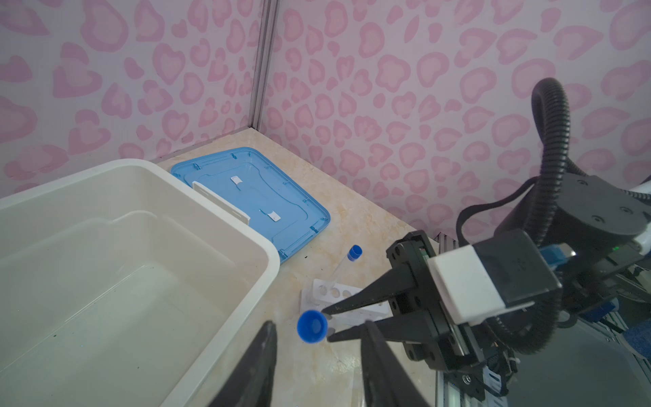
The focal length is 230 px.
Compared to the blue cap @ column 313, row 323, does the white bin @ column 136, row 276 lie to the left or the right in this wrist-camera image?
left
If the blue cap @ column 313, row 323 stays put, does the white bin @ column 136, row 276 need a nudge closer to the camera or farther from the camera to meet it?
closer
